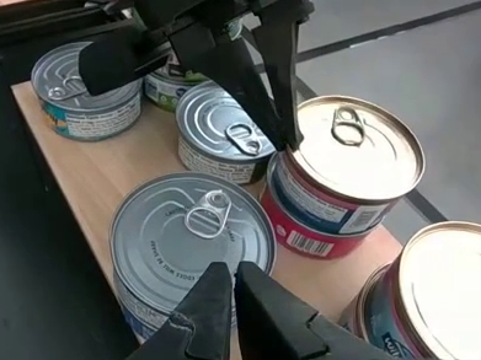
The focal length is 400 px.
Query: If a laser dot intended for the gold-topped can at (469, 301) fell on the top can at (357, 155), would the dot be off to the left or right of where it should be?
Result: Left.
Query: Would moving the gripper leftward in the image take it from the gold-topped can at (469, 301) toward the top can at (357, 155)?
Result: Yes.
